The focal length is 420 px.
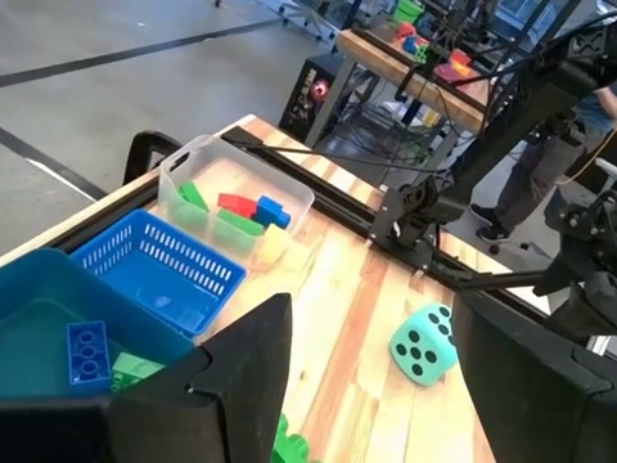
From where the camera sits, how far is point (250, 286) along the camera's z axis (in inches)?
22.27

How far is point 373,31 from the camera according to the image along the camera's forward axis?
74.79 inches

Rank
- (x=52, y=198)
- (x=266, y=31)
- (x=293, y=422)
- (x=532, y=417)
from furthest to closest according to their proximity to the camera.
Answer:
(x=266, y=31) → (x=52, y=198) → (x=293, y=422) → (x=532, y=417)

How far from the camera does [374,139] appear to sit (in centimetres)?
262.0

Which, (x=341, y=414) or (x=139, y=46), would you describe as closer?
(x=341, y=414)

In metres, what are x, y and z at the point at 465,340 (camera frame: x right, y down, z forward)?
(0.037, 0.025, 0.094)

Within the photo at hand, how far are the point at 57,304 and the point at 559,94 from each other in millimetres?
622

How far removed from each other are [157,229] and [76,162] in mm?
1531

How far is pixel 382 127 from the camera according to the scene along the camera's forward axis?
277.4cm

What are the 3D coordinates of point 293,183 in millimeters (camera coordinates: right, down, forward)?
(-22, -76, 666)

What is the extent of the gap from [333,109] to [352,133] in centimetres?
64.5

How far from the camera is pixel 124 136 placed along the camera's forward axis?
205.1 cm

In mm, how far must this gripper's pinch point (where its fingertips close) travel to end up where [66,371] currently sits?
394

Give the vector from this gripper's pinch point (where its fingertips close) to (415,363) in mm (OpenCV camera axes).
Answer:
(124, 155, 434)

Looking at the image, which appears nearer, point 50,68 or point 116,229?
point 116,229

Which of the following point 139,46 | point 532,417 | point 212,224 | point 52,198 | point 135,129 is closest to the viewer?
point 532,417

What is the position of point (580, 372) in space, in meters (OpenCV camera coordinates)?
(0.042, 0.022, 0.060)

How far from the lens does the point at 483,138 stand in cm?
58.6

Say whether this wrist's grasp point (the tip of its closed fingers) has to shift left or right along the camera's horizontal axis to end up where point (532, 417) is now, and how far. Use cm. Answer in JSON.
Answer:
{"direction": "right", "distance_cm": 2.0}

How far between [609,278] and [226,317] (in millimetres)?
404

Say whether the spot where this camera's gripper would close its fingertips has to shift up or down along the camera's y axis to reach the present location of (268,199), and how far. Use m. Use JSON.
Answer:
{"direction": "up", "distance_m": 0.068}

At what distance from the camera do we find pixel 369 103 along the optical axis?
2.885 m

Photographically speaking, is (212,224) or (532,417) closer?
(532,417)

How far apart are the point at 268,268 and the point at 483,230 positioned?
2225 mm

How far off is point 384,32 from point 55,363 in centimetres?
199.1

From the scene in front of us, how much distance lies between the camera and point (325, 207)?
753mm

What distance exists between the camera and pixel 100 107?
2.140 metres
